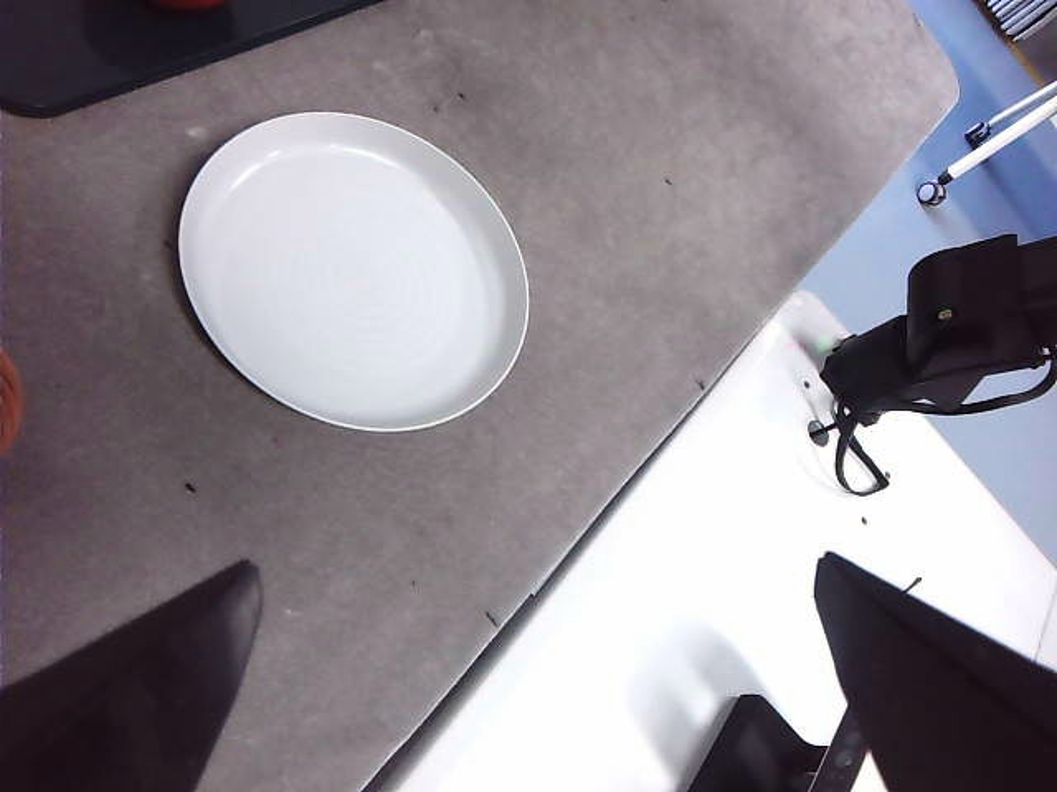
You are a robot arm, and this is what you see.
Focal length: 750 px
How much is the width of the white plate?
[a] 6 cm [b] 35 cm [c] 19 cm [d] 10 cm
c
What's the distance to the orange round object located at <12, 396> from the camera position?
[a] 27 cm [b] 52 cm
a
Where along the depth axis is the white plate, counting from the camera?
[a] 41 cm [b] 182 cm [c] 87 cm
a
